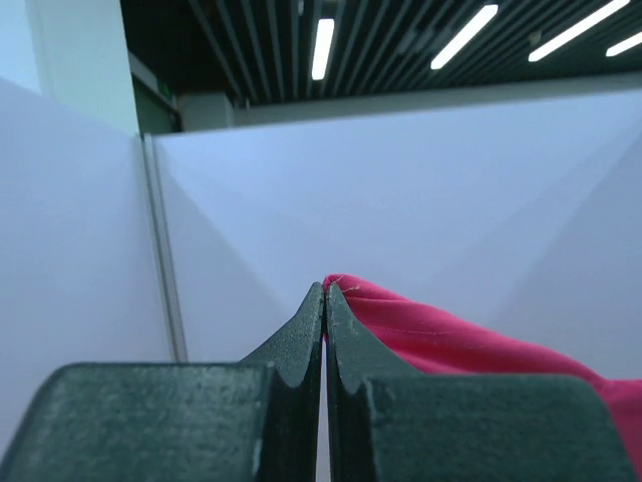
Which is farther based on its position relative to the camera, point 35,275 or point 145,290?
point 145,290

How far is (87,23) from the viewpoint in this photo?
117.6 cm

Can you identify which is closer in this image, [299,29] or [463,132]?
[463,132]

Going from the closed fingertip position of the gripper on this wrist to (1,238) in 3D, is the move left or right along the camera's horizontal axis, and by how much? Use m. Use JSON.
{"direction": "left", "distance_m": 0.372}

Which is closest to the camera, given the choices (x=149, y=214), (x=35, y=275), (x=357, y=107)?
(x=35, y=275)

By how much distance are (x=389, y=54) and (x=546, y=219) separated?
290.0cm

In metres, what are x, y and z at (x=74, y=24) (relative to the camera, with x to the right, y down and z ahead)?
(-0.729, -0.631, 1.114)

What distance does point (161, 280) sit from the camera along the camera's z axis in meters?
0.834

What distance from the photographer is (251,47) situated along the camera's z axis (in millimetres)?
3181

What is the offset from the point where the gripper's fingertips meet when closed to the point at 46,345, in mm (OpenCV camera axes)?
(-351, 107, 335)

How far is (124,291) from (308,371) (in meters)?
0.712

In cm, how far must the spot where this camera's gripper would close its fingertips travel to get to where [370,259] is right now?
74.6

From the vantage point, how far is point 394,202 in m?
0.880

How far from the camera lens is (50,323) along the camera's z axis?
496 millimetres

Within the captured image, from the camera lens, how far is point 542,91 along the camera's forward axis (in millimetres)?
3950

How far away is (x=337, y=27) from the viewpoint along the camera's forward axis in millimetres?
2965

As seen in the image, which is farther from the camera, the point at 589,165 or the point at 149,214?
the point at 589,165

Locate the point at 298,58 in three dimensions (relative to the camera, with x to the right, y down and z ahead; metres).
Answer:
(-0.250, -1.576, 3.319)

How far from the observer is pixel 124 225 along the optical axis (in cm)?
72.1

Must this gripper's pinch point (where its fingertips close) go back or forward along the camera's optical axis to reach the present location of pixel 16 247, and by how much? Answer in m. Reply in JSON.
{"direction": "forward", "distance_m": 0.312}

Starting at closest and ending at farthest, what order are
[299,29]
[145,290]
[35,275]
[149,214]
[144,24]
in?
[35,275]
[145,290]
[149,214]
[144,24]
[299,29]

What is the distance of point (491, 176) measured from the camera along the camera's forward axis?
0.888 metres

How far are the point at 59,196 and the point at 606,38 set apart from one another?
13.531ft

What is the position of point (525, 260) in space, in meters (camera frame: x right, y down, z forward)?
(0.463, 0.039, 0.912)

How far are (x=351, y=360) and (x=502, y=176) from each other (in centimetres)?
91.6

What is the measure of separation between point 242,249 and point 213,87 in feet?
10.558

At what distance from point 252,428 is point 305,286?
0.858 meters
